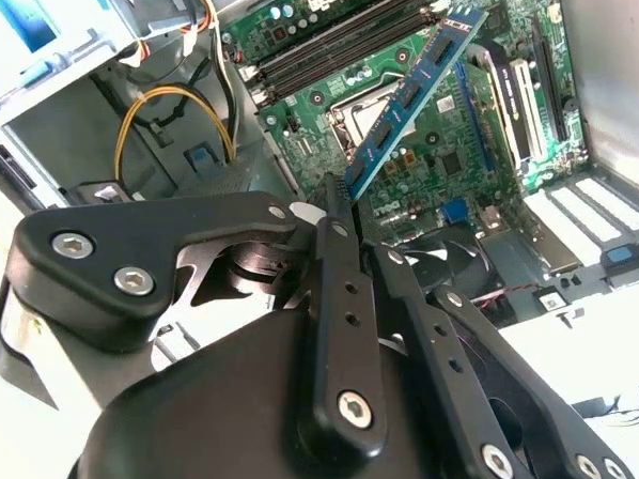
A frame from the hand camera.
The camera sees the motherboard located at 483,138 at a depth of thirty-five centimetres.
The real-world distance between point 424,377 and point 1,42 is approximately twenty-three centimetres.
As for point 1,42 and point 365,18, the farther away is point 365,18.
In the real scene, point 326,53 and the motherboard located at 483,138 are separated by fifteen centimetres, point to point.
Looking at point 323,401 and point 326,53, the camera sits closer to point 323,401.
